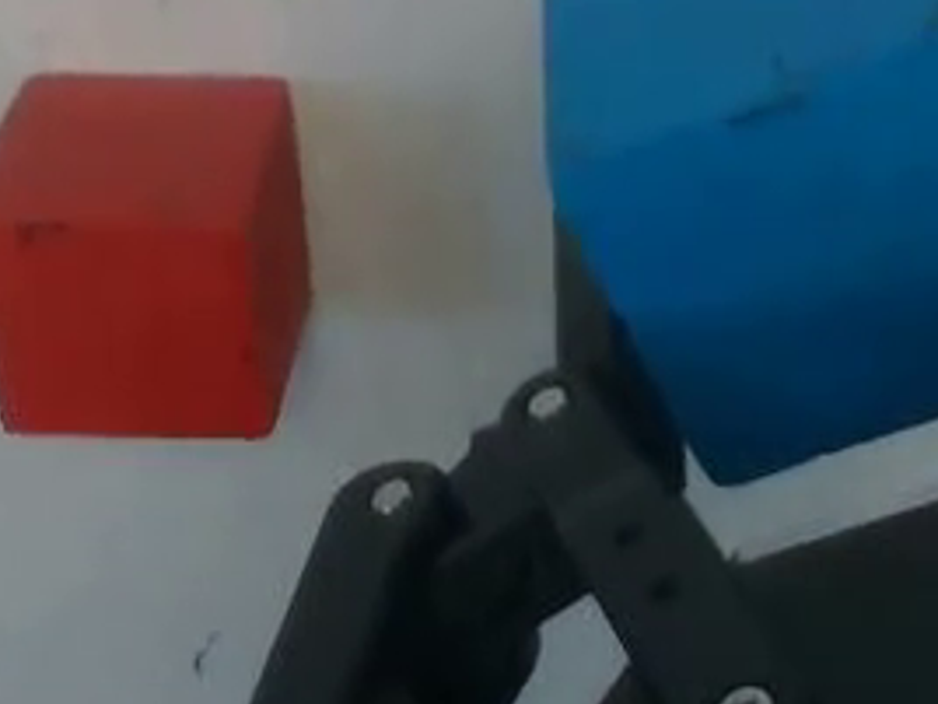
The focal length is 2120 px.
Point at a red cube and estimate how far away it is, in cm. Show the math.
Location: (134, 239)
Edges: (134, 78), (134, 436)
Size in the image = 436 - 78 = 358 px
Physical size: about 6.6 cm
Depth = focal length * physical size / size in the image = 2120 * 6.6 / 358 = 39.1 cm
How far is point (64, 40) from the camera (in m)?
0.396
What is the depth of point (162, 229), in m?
0.361
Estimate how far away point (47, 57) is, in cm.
39.9
